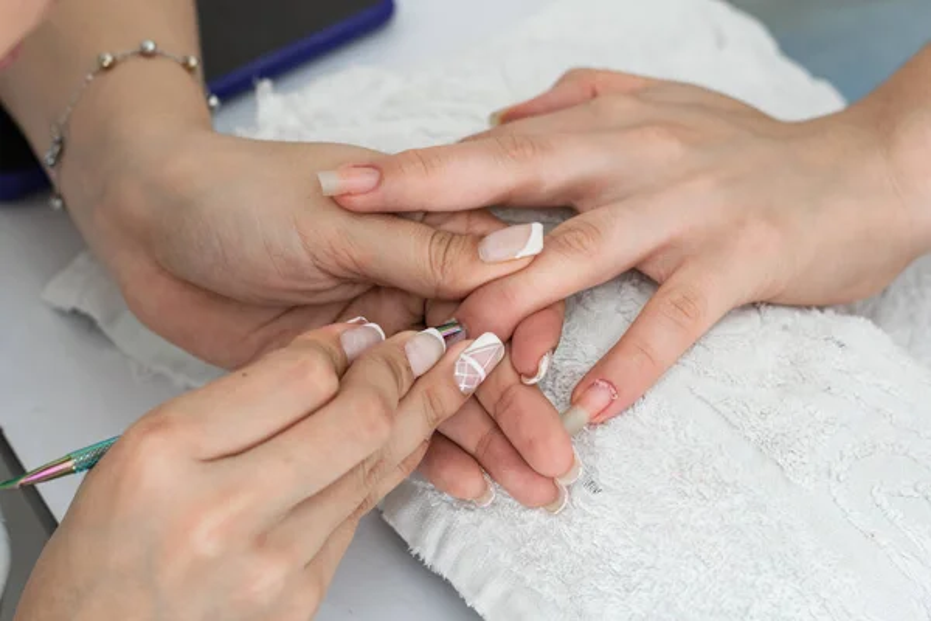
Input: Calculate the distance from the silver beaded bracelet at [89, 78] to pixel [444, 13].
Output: Best guess: 16.2 centimetres.
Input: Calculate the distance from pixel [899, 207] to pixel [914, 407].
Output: Best guess: 7.3 centimetres.
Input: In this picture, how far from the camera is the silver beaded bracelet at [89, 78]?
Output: Approximately 47.0 centimetres.
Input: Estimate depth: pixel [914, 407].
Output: I'd say 39.7 centimetres.
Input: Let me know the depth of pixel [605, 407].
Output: 39.1 centimetres.
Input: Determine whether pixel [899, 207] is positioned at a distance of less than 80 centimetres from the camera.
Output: Yes
